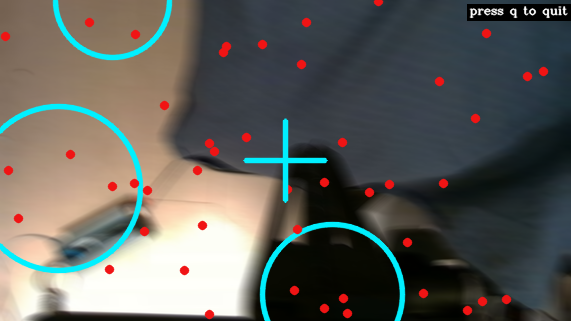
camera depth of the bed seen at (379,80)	20.9 centimetres
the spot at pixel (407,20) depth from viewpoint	19.1 centimetres
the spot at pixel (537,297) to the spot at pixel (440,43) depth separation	3.6 centimetres
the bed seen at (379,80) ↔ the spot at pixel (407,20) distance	4.1 centimetres
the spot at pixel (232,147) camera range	27.0 centimetres
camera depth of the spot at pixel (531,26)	19.5 centimetres
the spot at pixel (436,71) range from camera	20.6 centimetres
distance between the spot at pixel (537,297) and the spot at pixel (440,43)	21.8 centimetres
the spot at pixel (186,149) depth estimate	30.2 centimetres
